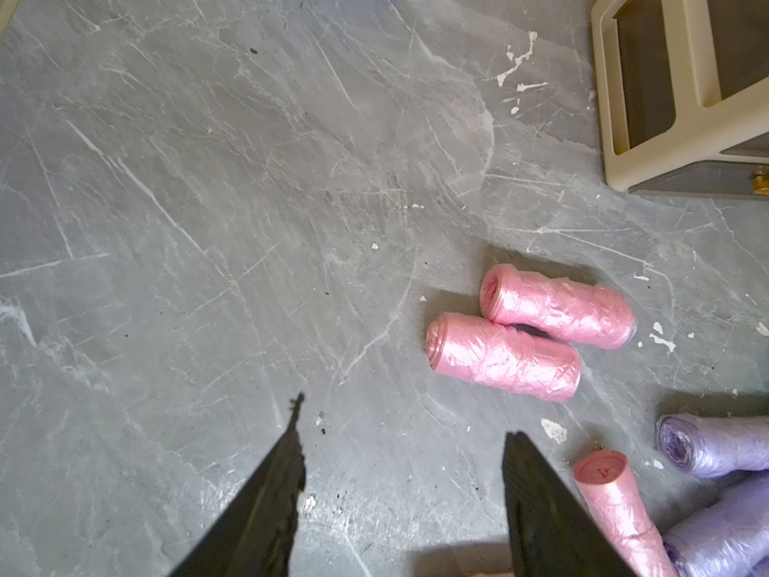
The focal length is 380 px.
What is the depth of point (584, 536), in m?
0.063
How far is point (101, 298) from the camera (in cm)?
24.2
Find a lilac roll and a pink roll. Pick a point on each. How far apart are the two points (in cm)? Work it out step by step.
Lilac roll: pixel (711, 448), depth: about 25.9 cm
Pink roll: pixel (582, 313), depth: about 25.8 cm
Offset across the image: about 12.3 cm
Depth offset = 25.9 - 25.8 = 0.1 cm
Total distance = sqrt(offset across the image^2 + depth offset^2) = sqrt(12.3^2 + 0.1^2) = 12.3 cm
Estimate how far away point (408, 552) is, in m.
0.249
